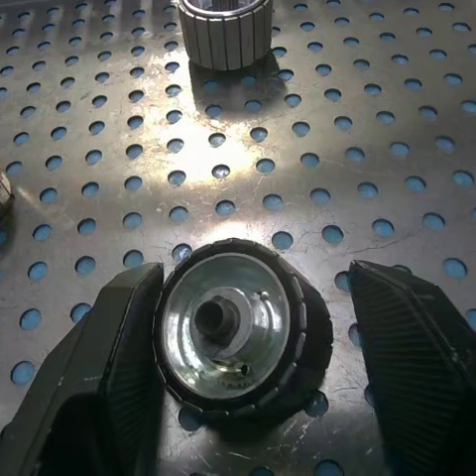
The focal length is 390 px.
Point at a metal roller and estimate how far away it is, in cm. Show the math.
Pixel: (226, 32)
Opposite edges: (183, 35), (270, 35)
Span in the image = 270 - 183 = 87 px
Real span ≈ 3.6 cm
Depth = focal length * real span / span in the image = 390 * 3.6 / 87 = 16.1 cm
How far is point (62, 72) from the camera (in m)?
0.185
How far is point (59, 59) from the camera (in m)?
0.191
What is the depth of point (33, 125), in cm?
16.7
